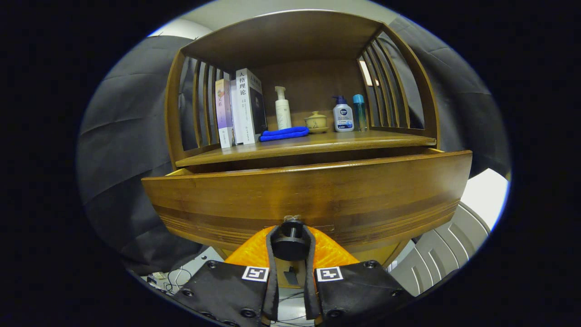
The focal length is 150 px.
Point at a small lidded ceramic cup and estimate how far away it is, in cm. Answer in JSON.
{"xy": [316, 121], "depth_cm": 44.7}
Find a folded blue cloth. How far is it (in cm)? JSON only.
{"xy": [284, 133], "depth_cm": 40.1}
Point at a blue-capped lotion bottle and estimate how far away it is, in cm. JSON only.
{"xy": [343, 114], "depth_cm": 42.9}
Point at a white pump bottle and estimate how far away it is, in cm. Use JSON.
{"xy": [283, 109], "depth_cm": 43.4}
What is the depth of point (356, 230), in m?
0.147
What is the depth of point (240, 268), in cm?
6.6
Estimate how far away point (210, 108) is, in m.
0.385
